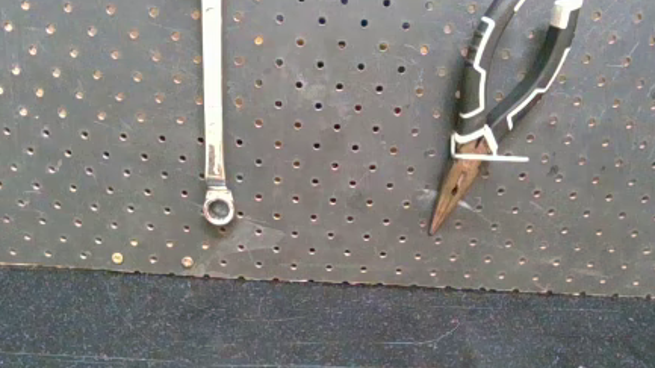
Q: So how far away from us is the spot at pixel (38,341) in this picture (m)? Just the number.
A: 0.297
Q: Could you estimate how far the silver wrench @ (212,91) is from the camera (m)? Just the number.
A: 0.318
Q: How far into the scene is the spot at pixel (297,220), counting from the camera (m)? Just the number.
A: 0.351
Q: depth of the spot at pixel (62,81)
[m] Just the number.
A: 0.320
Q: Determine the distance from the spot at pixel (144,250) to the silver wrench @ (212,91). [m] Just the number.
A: 0.130
